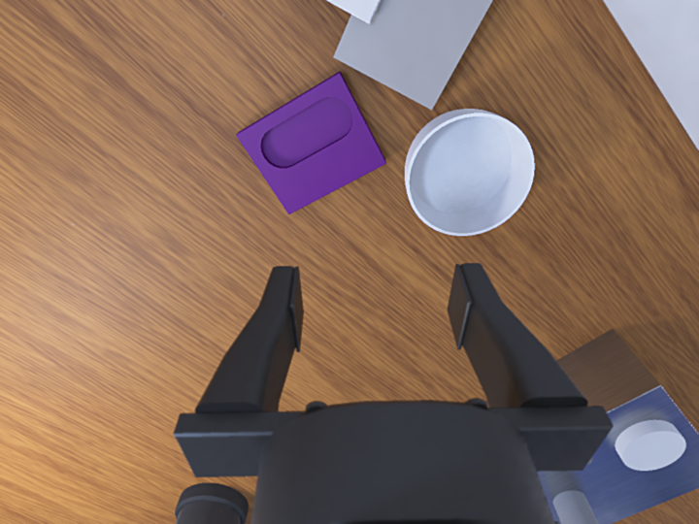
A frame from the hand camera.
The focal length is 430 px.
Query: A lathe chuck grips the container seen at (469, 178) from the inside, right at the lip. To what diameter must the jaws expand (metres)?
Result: approximately 0.086 meters
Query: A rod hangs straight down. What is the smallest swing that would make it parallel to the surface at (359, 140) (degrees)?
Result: approximately 90°
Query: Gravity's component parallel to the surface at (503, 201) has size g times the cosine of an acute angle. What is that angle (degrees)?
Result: approximately 6°
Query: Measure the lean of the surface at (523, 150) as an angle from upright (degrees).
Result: approximately 3°
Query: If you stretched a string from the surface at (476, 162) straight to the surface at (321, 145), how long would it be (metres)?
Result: approximately 0.120 meters
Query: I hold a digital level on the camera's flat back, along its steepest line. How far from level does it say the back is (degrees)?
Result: approximately 29°
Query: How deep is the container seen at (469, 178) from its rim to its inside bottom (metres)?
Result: approximately 0.034 meters
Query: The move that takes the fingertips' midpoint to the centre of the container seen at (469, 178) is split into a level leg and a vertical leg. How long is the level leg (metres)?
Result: approximately 0.076 meters
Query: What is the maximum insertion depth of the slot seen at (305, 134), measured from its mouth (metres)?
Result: approximately 0.006 meters
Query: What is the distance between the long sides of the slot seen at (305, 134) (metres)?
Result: approximately 0.031 meters
